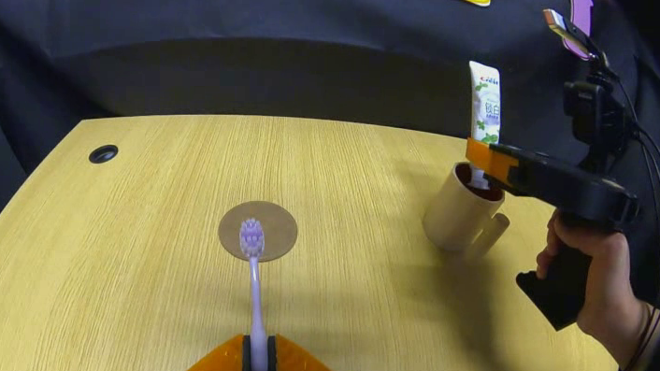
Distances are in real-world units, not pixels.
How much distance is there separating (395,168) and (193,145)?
0.351 m

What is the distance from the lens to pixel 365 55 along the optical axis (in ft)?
1.656

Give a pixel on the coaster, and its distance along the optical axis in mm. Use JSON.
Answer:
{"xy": [281, 231], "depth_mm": 350}

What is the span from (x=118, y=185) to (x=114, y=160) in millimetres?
79

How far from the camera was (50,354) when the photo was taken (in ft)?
0.473

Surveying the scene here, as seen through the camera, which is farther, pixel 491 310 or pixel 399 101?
pixel 399 101

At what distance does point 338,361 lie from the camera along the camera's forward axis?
0.231m

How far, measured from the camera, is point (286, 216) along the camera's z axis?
0.374 m

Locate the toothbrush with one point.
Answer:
(254, 288)

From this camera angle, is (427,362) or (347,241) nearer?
(427,362)

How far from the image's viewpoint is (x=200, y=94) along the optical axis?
1.649ft

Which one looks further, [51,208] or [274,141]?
[274,141]

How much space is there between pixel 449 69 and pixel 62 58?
76.5 centimetres

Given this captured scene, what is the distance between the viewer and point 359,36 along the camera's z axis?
1.561ft

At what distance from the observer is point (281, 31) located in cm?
44.9

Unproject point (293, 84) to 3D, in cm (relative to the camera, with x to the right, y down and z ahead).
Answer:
(-6.1, -21.7, 52.8)

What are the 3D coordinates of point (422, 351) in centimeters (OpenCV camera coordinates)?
(10.7, 18.7, 25.2)

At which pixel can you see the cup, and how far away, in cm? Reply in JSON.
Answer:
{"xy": [461, 215], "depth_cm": 33.6}

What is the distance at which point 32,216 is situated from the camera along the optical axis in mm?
267

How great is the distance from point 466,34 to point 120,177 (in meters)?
0.695
